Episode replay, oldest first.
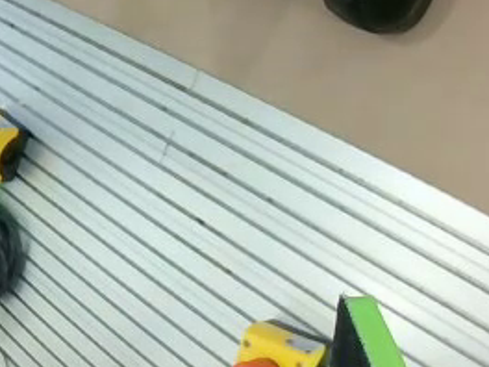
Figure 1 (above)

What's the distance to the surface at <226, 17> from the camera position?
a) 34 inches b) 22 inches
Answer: b)
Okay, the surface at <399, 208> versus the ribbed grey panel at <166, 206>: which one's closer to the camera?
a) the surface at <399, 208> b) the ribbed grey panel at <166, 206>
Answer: a)
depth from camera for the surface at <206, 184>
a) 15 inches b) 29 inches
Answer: b)
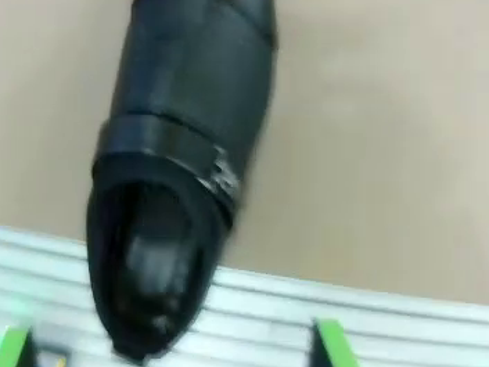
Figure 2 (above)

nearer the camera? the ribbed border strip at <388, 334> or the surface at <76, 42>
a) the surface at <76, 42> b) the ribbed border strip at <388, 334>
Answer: a)
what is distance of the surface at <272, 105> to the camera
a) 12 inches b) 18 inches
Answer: a)
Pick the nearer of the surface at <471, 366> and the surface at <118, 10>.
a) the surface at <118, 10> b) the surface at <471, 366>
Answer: a)
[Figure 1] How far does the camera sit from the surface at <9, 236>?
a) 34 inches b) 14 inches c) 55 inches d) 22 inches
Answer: a)
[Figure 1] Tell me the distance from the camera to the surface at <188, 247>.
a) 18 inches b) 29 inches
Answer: b)
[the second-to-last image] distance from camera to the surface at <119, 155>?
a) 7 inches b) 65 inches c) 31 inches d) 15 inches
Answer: c)
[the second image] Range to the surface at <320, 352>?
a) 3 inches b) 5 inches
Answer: b)
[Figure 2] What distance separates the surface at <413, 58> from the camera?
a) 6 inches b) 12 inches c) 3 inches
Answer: b)
